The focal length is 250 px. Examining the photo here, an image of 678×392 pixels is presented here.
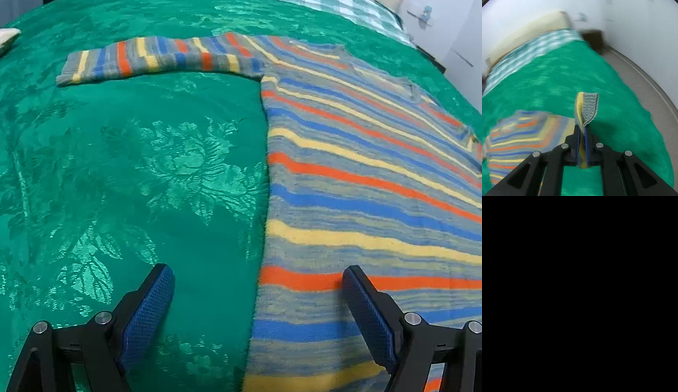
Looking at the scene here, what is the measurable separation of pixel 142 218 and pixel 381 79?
1.332 feet

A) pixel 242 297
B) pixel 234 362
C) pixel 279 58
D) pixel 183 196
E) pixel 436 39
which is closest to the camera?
pixel 234 362

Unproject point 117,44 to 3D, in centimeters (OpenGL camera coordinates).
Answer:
(-16.0, 19.3, -24.1)

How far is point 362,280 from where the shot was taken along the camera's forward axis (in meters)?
0.093

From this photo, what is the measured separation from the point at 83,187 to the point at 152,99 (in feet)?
0.332

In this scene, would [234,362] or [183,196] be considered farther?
[183,196]

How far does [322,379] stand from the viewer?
90mm

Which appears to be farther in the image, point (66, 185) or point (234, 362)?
point (66, 185)

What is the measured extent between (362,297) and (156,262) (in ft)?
0.324

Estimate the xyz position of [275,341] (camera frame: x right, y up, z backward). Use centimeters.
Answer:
(1.6, -6.8, -10.0)

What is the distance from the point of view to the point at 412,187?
0.180 metres

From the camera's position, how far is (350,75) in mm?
305

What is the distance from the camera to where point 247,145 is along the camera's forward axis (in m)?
0.176

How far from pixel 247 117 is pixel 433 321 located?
212 millimetres

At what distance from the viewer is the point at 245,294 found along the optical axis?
11.6cm

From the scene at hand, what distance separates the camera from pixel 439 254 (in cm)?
14.2

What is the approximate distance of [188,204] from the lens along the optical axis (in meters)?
0.141

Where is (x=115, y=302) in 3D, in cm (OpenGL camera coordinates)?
(-6.3, -5.1, -10.1)

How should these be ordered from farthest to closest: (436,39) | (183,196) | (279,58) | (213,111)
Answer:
(436,39) → (279,58) → (213,111) → (183,196)

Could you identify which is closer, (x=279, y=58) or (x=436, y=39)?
(x=279, y=58)

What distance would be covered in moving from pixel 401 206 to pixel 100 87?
0.949ft

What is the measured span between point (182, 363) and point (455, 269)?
0.207 m

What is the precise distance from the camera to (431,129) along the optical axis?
0.881 feet
